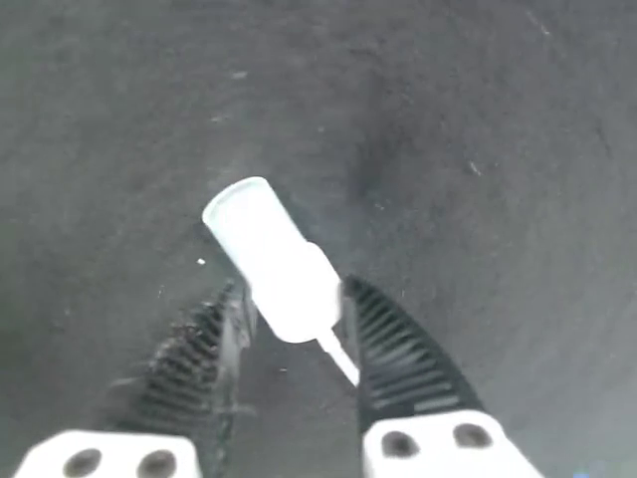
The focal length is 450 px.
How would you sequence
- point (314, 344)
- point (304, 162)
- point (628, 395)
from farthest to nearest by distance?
point (628, 395) → point (314, 344) → point (304, 162)

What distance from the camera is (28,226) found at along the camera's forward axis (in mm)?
104

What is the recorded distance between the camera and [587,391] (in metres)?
0.216

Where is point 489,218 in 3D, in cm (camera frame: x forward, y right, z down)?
(14.2, 5.6, -0.5)

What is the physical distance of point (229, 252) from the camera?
0.375 ft

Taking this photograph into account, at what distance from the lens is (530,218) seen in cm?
14.8

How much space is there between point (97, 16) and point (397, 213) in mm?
88

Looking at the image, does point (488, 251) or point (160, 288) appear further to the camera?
point (488, 251)

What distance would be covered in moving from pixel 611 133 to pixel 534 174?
1.07 inches

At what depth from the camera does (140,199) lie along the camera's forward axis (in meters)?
0.108

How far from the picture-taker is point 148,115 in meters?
0.099

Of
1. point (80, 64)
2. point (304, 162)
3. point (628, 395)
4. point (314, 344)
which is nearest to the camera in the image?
point (80, 64)

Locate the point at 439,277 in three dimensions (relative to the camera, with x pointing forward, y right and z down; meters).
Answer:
(0.149, 0.042, 0.015)

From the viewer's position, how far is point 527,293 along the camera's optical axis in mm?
166

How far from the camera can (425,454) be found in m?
0.073

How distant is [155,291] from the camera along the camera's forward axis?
122mm

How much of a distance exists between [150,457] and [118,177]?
61 millimetres

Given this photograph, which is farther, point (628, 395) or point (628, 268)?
point (628, 395)

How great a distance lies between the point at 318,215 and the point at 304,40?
4.5cm

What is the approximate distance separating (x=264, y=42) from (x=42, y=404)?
117 mm

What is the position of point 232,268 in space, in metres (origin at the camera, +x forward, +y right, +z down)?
(0.121, -0.021, 0.009)

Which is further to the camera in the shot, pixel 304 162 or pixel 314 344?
pixel 314 344

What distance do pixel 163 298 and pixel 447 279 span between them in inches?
3.54
